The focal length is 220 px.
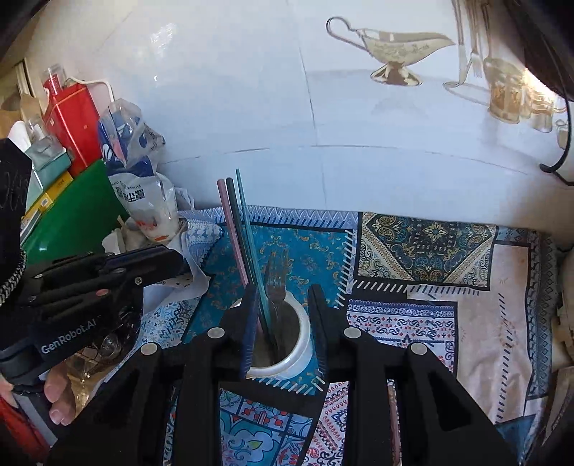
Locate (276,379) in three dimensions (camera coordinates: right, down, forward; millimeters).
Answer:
(-5, 180, 238)

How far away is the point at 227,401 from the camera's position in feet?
0.741

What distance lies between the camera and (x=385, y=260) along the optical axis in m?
0.314

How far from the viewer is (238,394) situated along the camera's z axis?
0.758 feet

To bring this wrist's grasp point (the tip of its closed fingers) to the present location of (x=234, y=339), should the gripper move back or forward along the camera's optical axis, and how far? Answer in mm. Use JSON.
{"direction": "back", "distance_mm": 54}

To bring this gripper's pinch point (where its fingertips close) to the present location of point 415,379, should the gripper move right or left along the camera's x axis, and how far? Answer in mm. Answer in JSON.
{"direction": "right", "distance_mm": 41}

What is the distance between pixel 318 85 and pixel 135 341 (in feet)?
1.414

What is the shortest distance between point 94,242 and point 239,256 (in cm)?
34.8

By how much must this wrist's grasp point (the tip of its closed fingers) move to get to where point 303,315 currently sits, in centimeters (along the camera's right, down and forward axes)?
(2.0, 3.8, 7.2)

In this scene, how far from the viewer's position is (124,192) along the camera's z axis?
0.857 feet

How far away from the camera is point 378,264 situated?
0.316 metres

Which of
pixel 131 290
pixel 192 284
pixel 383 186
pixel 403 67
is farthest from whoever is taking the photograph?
pixel 192 284

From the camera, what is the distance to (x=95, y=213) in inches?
12.78

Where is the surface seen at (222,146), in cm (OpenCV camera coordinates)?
(-8.6, -13.4, 29.9)

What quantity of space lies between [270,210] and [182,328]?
247mm

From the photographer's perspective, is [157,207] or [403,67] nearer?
[403,67]

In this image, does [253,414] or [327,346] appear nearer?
[327,346]

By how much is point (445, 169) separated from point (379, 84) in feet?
0.439

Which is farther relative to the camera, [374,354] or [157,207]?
[157,207]

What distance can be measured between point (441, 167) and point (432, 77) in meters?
0.115

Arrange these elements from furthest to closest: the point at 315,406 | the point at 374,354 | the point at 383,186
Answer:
the point at 383,186, the point at 315,406, the point at 374,354

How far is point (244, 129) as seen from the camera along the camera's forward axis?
0.268m

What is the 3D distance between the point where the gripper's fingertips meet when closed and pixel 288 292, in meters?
0.096

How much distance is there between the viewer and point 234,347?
7.3cm

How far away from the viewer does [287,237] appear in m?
0.373

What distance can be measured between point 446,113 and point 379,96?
0.080 m

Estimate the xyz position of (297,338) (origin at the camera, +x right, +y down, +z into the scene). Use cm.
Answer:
(1.5, 9.3, 18.7)
